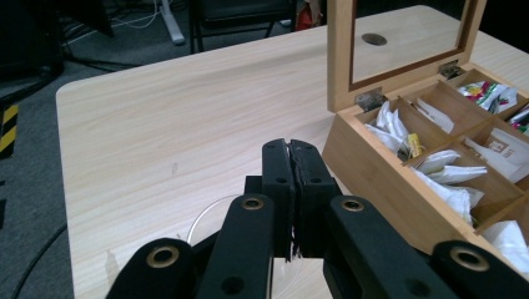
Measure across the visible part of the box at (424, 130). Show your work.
Actual size ≈ 18.4 cm
Edges: (331, 130), (515, 130)
Size in pixels = 515 - 331 = 184 px
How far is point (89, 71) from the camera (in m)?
1.466
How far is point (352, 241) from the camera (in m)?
0.061
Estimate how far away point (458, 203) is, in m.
0.228
